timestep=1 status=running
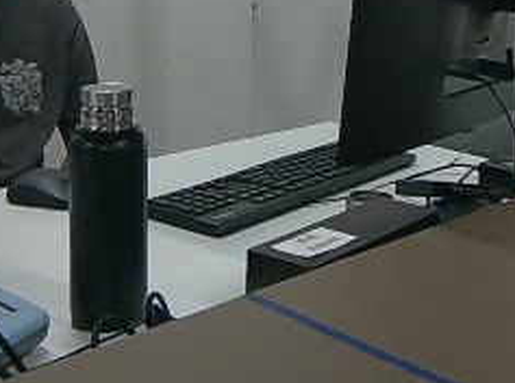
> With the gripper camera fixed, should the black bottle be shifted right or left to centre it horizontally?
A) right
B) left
A
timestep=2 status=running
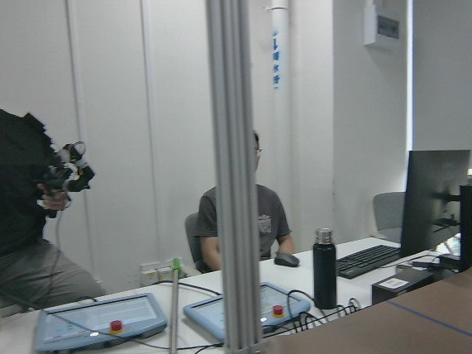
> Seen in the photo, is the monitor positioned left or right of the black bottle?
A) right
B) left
A
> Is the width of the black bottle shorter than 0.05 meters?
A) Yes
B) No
B
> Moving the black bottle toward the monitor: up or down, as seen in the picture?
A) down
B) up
B
